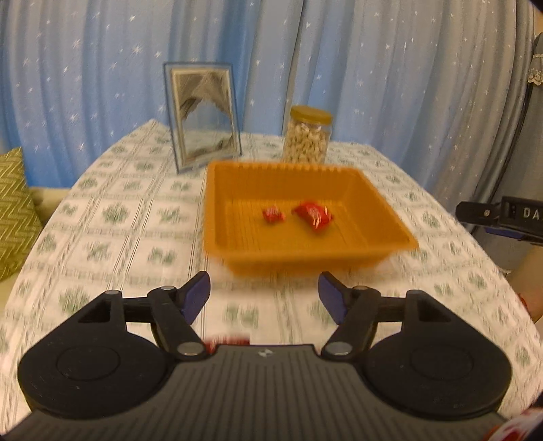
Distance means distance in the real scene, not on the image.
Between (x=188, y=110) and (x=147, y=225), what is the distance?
0.792 feet

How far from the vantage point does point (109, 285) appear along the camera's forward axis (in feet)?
0.844

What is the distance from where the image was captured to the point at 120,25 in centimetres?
51.6

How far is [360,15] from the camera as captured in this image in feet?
1.953

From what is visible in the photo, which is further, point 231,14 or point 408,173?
point 408,173

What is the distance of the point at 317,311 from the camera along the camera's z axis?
0.898 ft

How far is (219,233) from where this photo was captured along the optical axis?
0.292 m

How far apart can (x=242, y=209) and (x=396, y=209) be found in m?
0.320

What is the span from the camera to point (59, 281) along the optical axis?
0.239 meters

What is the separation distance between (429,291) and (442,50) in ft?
3.116

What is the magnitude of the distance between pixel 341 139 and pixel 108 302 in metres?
0.891

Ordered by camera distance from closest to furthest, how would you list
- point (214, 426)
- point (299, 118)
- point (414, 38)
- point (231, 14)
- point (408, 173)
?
1. point (214, 426)
2. point (299, 118)
3. point (231, 14)
4. point (414, 38)
5. point (408, 173)

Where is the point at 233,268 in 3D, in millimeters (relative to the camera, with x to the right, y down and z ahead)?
(-37, 62, 287)

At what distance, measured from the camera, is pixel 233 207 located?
41.6 cm

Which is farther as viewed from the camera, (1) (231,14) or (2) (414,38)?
(2) (414,38)

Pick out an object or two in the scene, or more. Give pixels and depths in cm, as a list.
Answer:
- worktop (119,221): 35.1 cm

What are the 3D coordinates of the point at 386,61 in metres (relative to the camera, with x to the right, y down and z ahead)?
(0.405, -0.511, 0.663)

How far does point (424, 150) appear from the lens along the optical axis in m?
0.882
